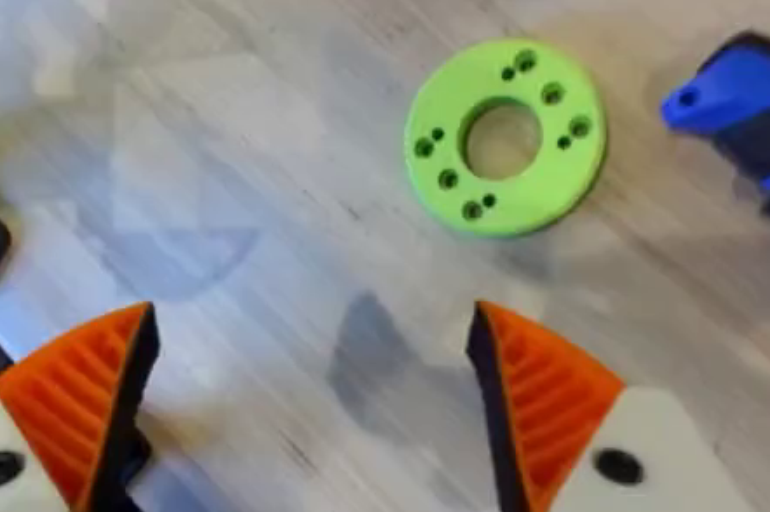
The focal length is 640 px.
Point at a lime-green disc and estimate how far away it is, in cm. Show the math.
Location: (507, 138)
Edges: (461, 52), (547, 223)
Apparent size = sqrt((547 - 461)^2 + (223 - 52)^2) = 191 px
Actual size: about 8.8 cm
Depth = focal length * actual size / apparent size = 640 * 8.8 / 191 = 29.5 cm
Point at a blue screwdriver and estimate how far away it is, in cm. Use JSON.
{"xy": [763, 115], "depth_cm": 24.1}
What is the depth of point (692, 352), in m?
0.288
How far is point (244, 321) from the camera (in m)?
0.375
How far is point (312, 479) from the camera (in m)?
0.367
